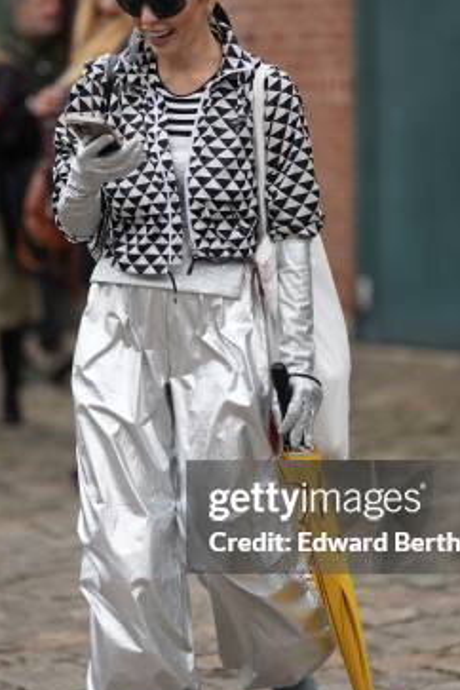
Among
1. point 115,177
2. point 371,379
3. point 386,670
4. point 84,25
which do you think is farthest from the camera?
point 371,379

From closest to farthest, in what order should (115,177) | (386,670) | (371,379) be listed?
1. (115,177)
2. (386,670)
3. (371,379)

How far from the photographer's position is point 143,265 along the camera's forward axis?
5175 millimetres

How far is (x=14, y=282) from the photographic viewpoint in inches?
433

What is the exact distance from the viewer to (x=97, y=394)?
17.0 ft

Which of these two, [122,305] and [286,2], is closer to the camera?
[122,305]

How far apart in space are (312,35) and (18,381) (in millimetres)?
3261

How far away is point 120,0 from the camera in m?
5.12

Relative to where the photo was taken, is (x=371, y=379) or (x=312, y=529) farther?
(x=371, y=379)

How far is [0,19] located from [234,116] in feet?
33.3

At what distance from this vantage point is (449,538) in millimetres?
5195

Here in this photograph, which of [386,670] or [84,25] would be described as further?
[84,25]

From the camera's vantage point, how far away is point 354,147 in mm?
13309

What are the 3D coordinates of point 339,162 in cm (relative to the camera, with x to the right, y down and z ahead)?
(59, -99, 1346)

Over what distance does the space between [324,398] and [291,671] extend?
0.59 meters

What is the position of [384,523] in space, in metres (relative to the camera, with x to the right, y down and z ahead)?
(0.32, 0.37, 5.11)

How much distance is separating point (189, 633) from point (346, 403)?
596 mm

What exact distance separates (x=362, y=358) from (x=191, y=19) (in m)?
7.95

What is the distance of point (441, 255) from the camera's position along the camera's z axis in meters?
12.8

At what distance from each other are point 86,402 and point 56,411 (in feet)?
21.2

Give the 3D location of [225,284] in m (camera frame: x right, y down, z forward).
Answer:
(-0.01, -0.13, 5.21)

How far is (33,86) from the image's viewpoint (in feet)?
37.2

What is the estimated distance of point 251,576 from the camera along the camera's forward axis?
5184 mm
